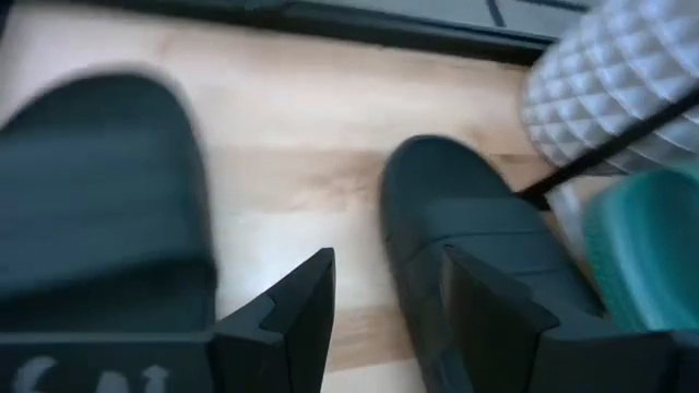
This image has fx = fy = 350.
How much distance lies between the spot at pixel [410, 249] and the spot at pixel [475, 159], point to point? Give it in centimeters. Digits only.
Answer:
7.8
Depth estimate for the spot at pixel [639, 205], please. Give it in centimeters. Digits only.
Answer:
19.5
How much larger is the depth of the spot at pixel [475, 159] than that of the spot at pixel [476, 236]? Give it in centimeters. Digits only.
Answer:
4.8
What is the distance between the spot at pixel [104, 46] and the spot at pixel [250, 30], measured point to point? Give it in centimeters. Digits only.
Answer:
9.1
I want to know how far the spot at pixel [476, 236] is from the spot at pixel [639, 205]. Give it in centimeters. Digits only.
Answer:
10.4
Range to the spot at pixel [104, 46]? Give it in centimeters. Digits only.
Answer:
21.4
